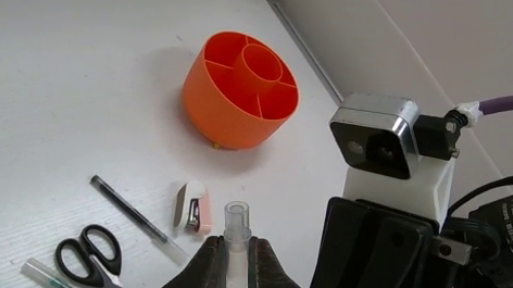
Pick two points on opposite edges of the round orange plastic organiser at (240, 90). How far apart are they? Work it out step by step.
Physical size: about 14.5 cm
Edges: (198, 129), (274, 52)
Size in the image = sqrt((274 - 198)^2 + (129 - 52)^2) = 108 px
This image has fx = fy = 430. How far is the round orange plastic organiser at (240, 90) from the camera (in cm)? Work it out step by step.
Distance = focal length * physical size / size in the image = 430 * 14.5 / 108 = 57.7 cm
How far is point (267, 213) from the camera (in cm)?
60.2
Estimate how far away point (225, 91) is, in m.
0.56
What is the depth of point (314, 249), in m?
0.62
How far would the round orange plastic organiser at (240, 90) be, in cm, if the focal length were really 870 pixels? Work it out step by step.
Distance = focal length * physical size / size in the image = 870 * 14.5 / 108 = 116.8 cm
